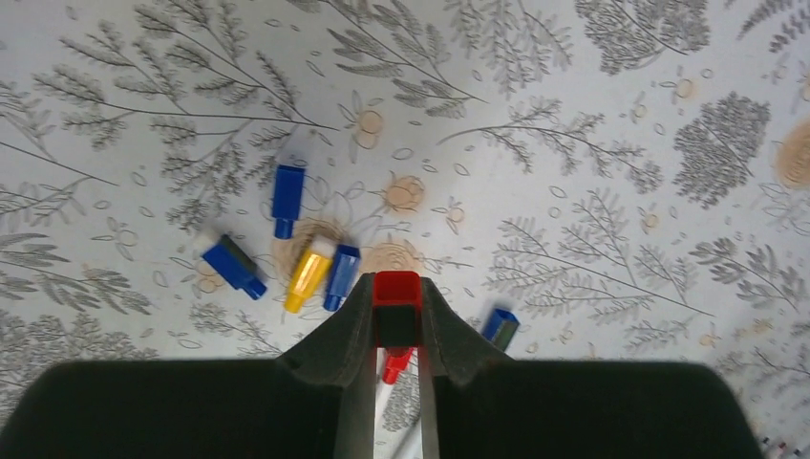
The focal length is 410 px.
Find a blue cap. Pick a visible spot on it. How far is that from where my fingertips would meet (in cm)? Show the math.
Where the fingertips would meet: at (401, 286), depth ≈ 14.9 cm
Blue cap: at (287, 190), depth ≈ 18.5 cm
Ahead = object depth - fingertip depth = 18.5 - 14.9 = 3.6 cm
Right of the fingertips ≈ -5.2 cm
Down from the fingertips ≈ -3.8 cm
Straight-line distance = √(ahead² + right² + down²) = √(3.6² + (-5.2)² + (-3.8)²) = 7.4 cm
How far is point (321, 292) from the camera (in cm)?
21.5
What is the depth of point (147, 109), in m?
0.173
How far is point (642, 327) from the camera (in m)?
0.262
